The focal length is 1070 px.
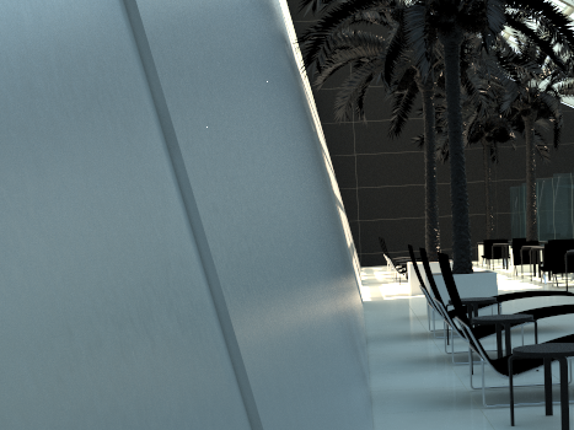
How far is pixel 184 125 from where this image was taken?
2104 mm

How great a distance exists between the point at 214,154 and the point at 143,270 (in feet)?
3.49

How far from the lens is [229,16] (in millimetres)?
4436

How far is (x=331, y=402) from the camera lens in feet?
12.7

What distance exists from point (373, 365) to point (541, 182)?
22873mm

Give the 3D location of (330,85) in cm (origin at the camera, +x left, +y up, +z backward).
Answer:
(-164, 475, -4104)

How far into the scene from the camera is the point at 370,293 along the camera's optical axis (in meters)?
23.4

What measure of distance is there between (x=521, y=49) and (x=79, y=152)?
1129 inches

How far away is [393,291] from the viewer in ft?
76.8

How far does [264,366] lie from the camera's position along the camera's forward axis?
223 cm

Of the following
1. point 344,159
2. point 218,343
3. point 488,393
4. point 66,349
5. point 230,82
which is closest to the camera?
point 66,349

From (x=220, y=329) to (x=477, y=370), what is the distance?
8232mm

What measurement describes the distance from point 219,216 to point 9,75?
1145mm

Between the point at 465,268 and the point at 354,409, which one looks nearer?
the point at 354,409

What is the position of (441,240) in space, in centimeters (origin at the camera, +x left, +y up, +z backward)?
(-587, -95, -4066)

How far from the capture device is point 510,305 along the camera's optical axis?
17.6m

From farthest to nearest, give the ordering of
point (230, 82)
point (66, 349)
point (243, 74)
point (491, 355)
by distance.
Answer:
point (491, 355)
point (243, 74)
point (230, 82)
point (66, 349)

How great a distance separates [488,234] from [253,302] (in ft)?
117

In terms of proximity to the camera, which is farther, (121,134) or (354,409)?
(354,409)

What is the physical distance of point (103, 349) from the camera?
43.6 inches

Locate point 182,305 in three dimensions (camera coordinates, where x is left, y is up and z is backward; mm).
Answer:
(156, -137, -1621)

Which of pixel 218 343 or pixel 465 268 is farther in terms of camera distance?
pixel 465 268

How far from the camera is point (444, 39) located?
16.2 m
